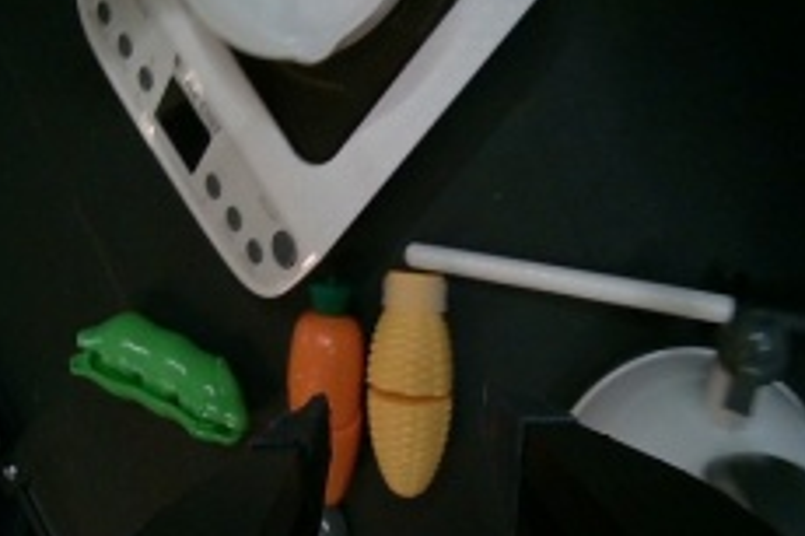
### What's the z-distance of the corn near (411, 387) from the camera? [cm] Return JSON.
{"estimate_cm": 25.2}

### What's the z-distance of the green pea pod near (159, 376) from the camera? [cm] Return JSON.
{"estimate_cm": 29.1}

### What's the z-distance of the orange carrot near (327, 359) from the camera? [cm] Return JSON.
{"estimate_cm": 25.9}

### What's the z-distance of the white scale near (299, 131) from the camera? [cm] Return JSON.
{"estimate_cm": 26.7}

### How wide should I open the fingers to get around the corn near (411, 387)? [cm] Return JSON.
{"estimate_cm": 3.9}

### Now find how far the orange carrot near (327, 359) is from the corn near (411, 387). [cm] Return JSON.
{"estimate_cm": 4.1}

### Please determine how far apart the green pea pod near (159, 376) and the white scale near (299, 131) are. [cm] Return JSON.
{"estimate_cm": 12.1}

